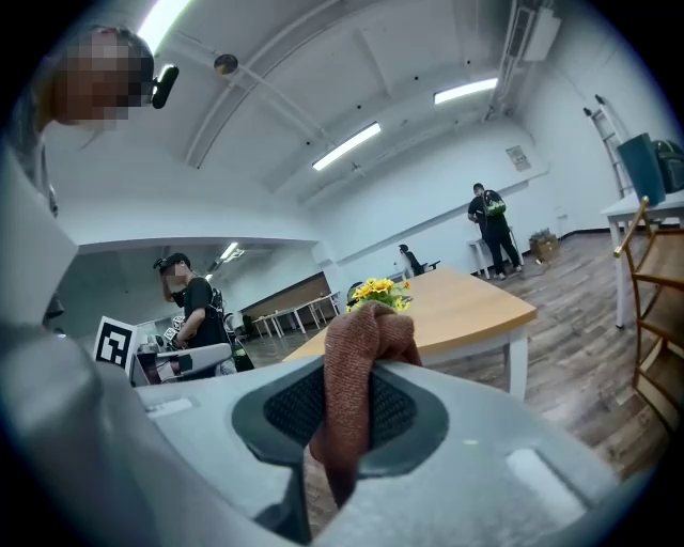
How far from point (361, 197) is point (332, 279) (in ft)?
7.167

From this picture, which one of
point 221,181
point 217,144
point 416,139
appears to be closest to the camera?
point 217,144

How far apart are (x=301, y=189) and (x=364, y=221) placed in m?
1.678

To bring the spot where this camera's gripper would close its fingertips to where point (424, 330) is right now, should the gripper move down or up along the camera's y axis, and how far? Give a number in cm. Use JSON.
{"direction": "down", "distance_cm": 10.6}

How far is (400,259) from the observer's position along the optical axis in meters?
3.544

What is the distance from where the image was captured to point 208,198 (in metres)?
1.813

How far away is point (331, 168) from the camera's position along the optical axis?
3.133 metres

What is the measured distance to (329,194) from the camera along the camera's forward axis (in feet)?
12.725

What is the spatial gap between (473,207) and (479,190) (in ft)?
1.040

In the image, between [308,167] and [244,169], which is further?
[308,167]

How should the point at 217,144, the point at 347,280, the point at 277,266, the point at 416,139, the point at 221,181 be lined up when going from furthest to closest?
the point at 277,266, the point at 347,280, the point at 416,139, the point at 221,181, the point at 217,144

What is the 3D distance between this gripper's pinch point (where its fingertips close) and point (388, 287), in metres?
0.436

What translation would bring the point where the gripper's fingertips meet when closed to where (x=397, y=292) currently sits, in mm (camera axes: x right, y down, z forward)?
(183, 6, 416)

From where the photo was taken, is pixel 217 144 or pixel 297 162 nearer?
pixel 217 144

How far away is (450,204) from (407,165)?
4.115 ft

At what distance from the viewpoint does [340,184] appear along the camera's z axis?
3.519 metres

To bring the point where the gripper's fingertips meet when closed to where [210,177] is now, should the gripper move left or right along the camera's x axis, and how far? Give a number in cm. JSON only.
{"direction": "left", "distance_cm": 209.5}

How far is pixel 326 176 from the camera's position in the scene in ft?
11.010

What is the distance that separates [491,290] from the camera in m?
0.442

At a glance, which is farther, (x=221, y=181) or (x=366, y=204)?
(x=366, y=204)

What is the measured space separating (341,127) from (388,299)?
3162 mm

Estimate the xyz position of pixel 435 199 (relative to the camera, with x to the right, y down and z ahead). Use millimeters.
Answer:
(1895, -1569, 2924)

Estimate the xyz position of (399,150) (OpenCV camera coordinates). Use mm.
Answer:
(1149, -2616, 2803)

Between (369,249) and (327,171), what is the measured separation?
2028mm

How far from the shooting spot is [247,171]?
2421 millimetres

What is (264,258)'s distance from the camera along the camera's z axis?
5.197m

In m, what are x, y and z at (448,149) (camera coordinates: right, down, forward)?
(2.199, -2.661, 2.551)
